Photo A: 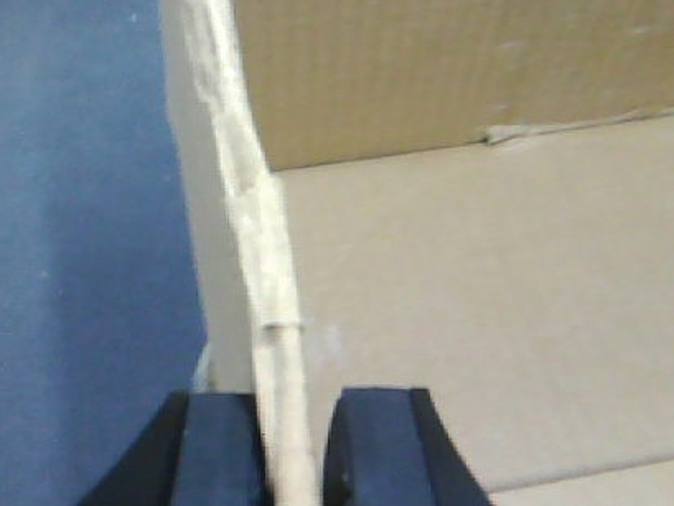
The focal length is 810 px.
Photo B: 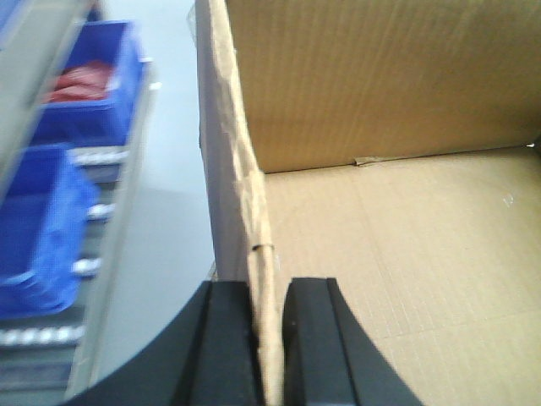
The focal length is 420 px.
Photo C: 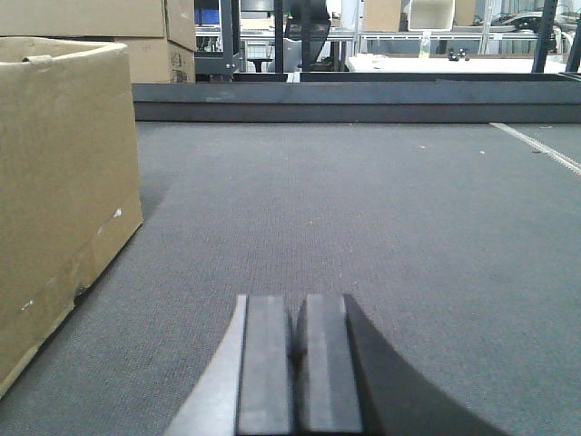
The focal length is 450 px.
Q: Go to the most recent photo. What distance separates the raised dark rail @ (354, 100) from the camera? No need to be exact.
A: About 36 in.
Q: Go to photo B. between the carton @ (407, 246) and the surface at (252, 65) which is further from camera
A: The carton @ (407, 246).
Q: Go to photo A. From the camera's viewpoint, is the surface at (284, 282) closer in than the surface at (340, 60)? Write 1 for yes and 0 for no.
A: 1
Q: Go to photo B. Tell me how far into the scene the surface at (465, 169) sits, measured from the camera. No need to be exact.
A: About 14 in.
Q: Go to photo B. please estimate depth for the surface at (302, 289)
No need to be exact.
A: About 4 in.
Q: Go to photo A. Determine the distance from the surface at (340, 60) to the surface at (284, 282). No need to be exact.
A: About 9 in.
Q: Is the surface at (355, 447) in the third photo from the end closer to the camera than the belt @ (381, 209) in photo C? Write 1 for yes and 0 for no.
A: 1
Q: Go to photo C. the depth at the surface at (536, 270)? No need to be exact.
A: About 16 in.
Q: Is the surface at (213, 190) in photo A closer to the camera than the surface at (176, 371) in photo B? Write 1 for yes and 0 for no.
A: 0
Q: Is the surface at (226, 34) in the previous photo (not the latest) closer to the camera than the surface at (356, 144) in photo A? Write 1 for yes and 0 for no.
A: 1
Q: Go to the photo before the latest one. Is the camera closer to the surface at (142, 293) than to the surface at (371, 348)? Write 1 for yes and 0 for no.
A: 0
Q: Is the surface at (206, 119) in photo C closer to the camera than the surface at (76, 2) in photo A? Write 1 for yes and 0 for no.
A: 0
